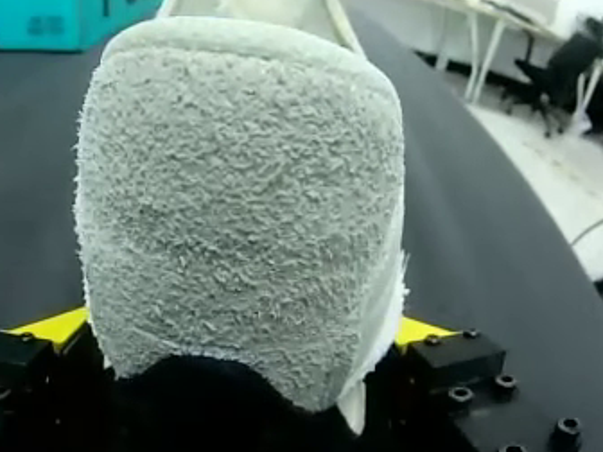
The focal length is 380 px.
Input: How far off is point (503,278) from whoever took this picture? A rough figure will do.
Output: Approximately 8 inches.
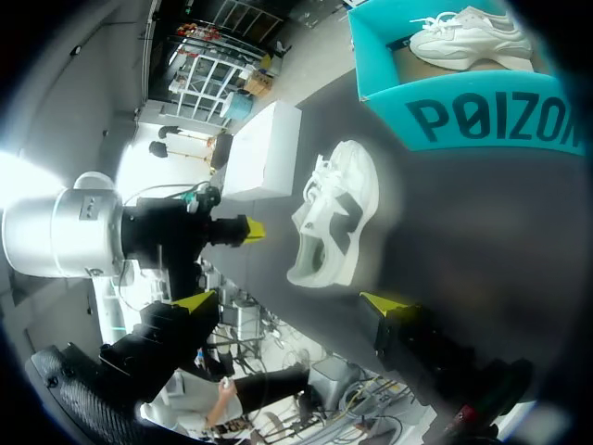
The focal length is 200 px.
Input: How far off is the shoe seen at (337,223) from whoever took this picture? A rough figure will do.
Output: Approximately 13 inches.
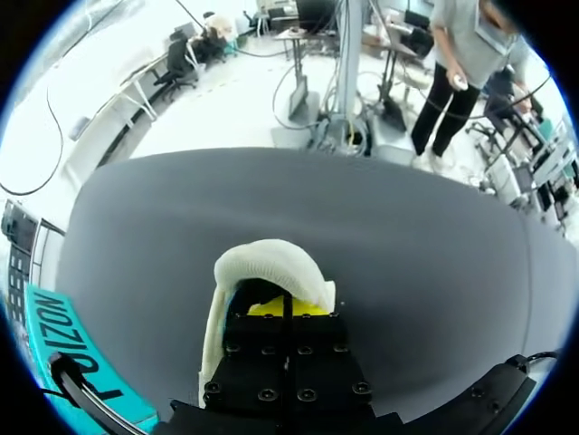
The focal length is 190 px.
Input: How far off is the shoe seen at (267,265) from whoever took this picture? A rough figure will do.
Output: Approximately 4 inches.
